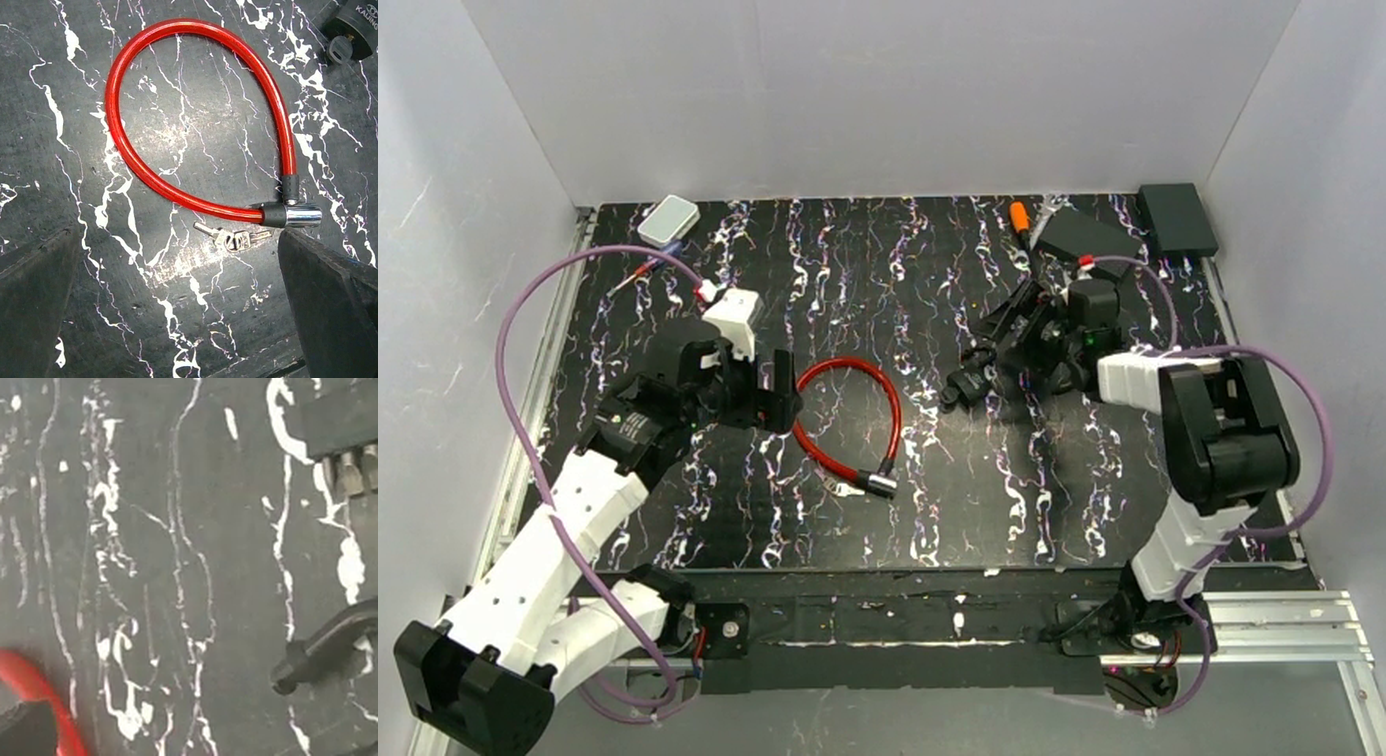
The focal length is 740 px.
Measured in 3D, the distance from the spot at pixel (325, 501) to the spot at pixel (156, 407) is 3.2 inches.
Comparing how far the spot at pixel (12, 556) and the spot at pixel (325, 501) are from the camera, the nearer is the spot at pixel (325, 501).
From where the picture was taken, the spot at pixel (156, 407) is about 9.9 inches away.
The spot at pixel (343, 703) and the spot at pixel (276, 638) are 1.1 inches apart.
